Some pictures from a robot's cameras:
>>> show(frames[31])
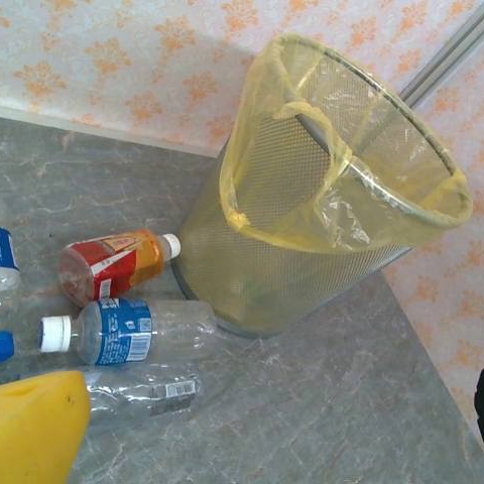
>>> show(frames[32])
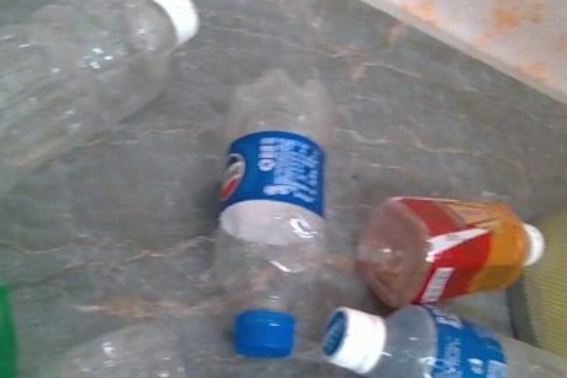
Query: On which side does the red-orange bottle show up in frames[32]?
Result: right
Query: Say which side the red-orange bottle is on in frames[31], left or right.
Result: left
